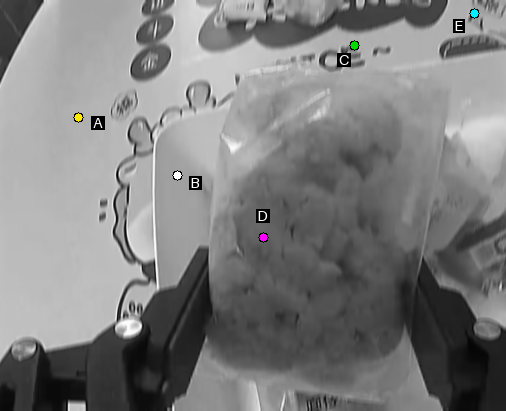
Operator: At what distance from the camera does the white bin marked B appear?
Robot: 26.5 cm
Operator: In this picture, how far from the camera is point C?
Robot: 35.9 cm
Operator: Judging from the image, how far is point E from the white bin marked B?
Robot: 38.4 cm
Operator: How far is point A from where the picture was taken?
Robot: 40.7 cm
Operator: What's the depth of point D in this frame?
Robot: 9.5 cm
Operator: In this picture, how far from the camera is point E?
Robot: 34.7 cm
